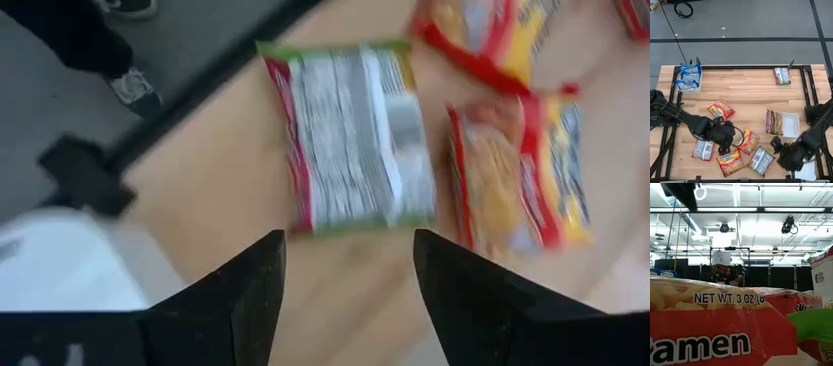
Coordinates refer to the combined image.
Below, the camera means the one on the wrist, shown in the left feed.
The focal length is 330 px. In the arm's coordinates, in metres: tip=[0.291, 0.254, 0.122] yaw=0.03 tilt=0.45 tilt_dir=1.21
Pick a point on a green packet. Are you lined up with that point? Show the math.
Green packet: pixel (355, 133)
Spot straight below the gripper: (310, 223)
Offset right in the image ≈ 0.028 m
Offset up in the image ≈ 0.057 m
Image right, in the arm's axes = (cos(yaw), sin(yaw)) = (cos(0.03), sin(0.03)) = (1.000, 0.030)
Image up, in the arm's axes = (-sin(yaw), cos(yaw)) = (-0.030, 1.000)
Move = offset right × image right + offset up × image up = 0.028 × (1.000, 0.030) + 0.057 × (-0.030, 1.000) = (0.026, 0.058) m
Goal = tip + move = (0.291, 0.254) + (0.026, 0.058) = (0.317, 0.312) m
Length of the move = √(0.026² + 0.058²) = 0.064 m
Lined up (within 0.02 m)? 0.064 ≥ 0.02, so no
